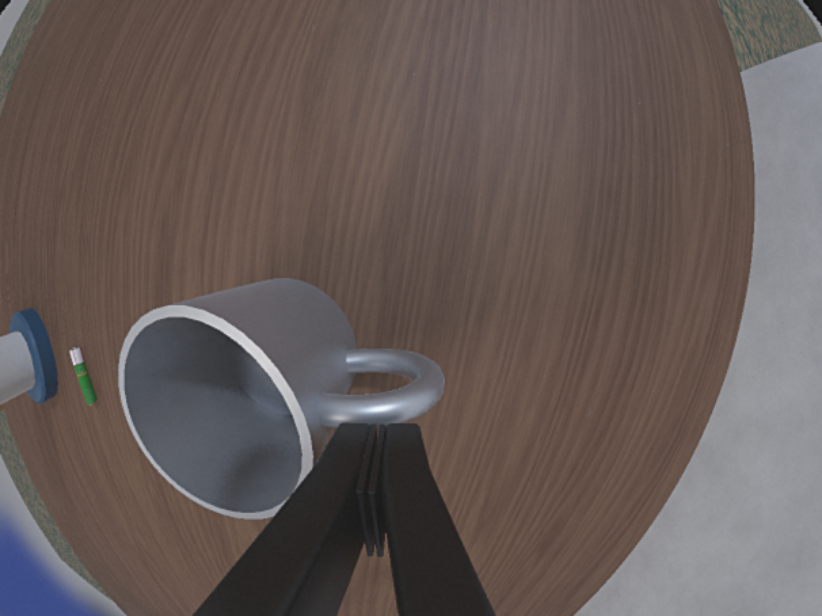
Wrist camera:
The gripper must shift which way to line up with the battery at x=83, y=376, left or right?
Left, that's it.
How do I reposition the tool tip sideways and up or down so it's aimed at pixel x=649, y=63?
Move 0.155 m to the right and 0.187 m up to align with pixel x=649, y=63.
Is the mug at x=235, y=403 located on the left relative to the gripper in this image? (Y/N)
Y.
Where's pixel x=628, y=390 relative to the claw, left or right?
right
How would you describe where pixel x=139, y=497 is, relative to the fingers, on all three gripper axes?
Pixel x=139, y=497 is 0.234 m to the left, 0.137 m down and 0.064 m forward.
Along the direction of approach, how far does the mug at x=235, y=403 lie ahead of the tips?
That'd be 0.050 m.
